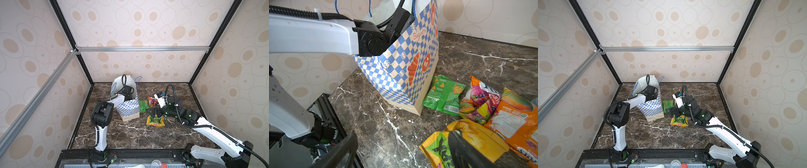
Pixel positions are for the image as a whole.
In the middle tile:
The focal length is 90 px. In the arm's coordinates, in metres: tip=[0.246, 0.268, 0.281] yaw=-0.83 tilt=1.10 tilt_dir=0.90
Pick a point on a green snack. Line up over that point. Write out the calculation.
Green snack: at (443, 94)
Spot straight below the gripper: (426, 146)
Error right in the image ≈ 0.081 m
Error up in the image ≈ 0.140 m
Image right, in the arm's axes = (cos(yaw), sin(yaw)) = (cos(-0.83), sin(-0.83)) = (0.675, -0.738)
Image up, in the arm's axes = (-sin(yaw), cos(yaw)) = (0.738, 0.675)
Move = error right × image right + error up × image up = 0.081 × (0.675, -0.738) + 0.140 × (0.738, 0.675) = (0.158, 0.035) m
Target = tip + move = (0.246, 0.268) + (0.158, 0.035) = (0.404, 0.303) m
Distance to move = √(0.158² + 0.035²) = 0.162 m
Lined up to begin with (within 0.02 m)? 0.162 ≥ 0.02, so no
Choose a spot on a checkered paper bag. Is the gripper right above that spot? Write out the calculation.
Checkered paper bag: at (400, 65)
Spot straight below the gripper: (426, 146)
Error right in the image ≈ -0.012 m
Error up in the image ≈ 0.118 m
Image right, in the arm's axes = (cos(yaw), sin(yaw)) = (cos(-0.83), sin(-0.83)) = (0.675, -0.738)
Image up, in the arm's axes = (-sin(yaw), cos(yaw)) = (0.738, 0.675)
Move = error right × image right + error up × image up = -0.012 × (0.675, -0.738) + 0.118 × (0.738, 0.675) = (0.079, 0.089) m
Target = tip + move = (0.246, 0.268) + (0.079, 0.089) = (0.325, 0.357) m
Distance to move = √(0.079² + 0.089²) = 0.119 m
Lined up (within 0.02 m)? 0.119 ≥ 0.02, so no
